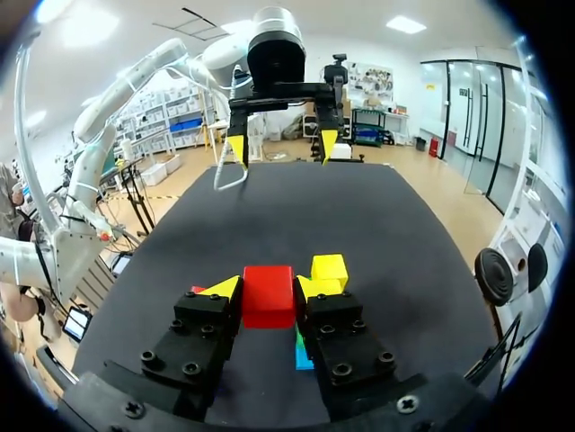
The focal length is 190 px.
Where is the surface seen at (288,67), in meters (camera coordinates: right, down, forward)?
(0.016, -0.169, 0.180)

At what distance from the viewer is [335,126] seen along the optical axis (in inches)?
7.73

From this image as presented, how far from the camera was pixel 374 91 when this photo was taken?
10.829ft

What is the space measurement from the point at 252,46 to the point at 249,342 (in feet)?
1.123

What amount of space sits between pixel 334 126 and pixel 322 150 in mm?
34

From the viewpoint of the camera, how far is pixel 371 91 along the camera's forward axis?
10.895 ft

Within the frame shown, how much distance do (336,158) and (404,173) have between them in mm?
1160

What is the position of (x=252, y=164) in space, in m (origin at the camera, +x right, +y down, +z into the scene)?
(-0.081, -0.157, 0.648)

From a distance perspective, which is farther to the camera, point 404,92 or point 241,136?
point 404,92

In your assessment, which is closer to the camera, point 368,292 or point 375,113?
point 368,292

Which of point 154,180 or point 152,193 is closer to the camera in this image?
point 152,193

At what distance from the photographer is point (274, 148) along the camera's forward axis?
349.8 cm

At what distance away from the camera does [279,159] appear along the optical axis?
2.933 meters

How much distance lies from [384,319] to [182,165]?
3.659m

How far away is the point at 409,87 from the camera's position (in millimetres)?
2988

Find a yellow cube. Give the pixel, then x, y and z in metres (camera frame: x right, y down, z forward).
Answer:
(330, 266), at (0.052, 0.055, 0.171)

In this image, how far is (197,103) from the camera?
3633 mm

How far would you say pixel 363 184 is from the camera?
480 mm
